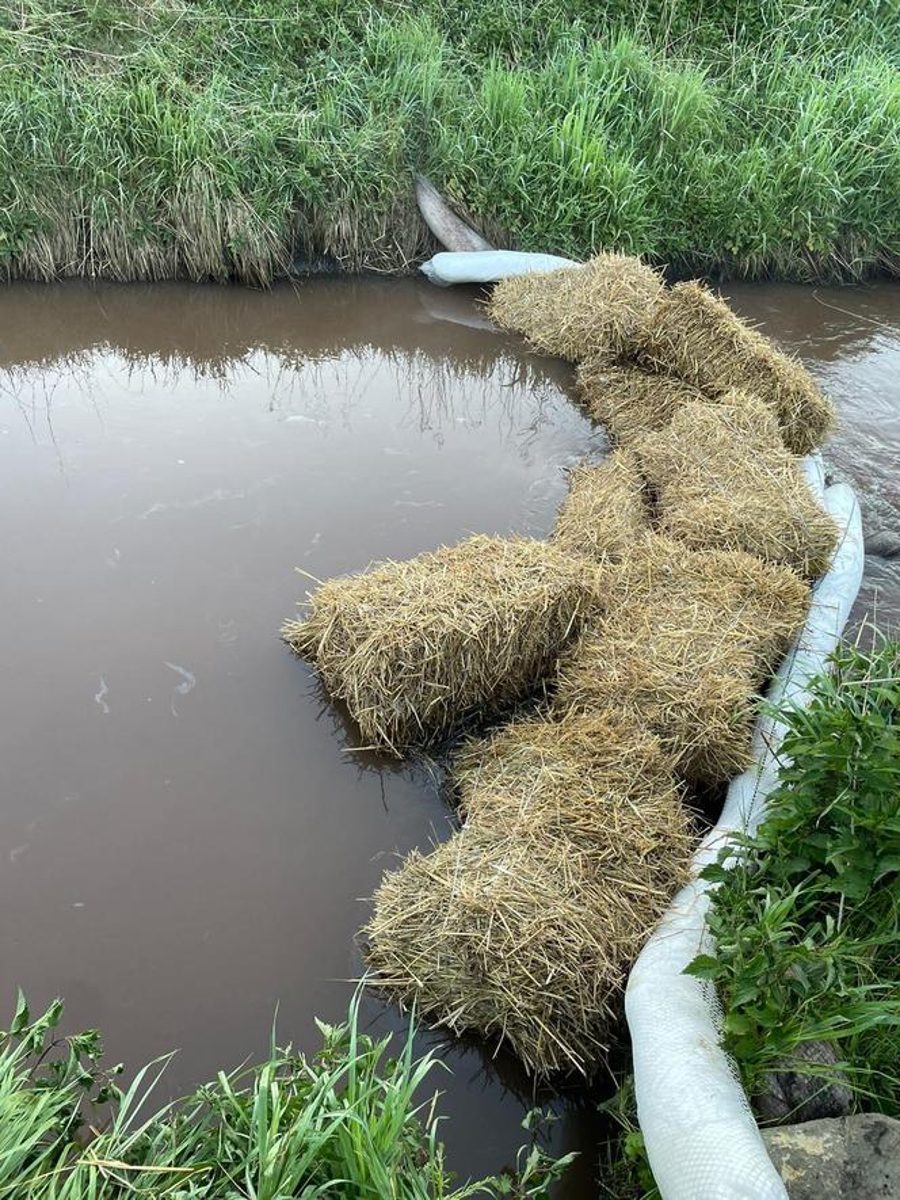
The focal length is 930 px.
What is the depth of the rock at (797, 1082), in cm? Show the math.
Opposite edges: (754, 1096), (853, 1095)
True size ≈ 24.1 cm
Apparent size = sqrt((853 - 754)^2 + (1096 - 1095)^2) = 99 px
Depth = focal length * true size / apparent size = 930 * 24.1 / 99 = 226.4 cm
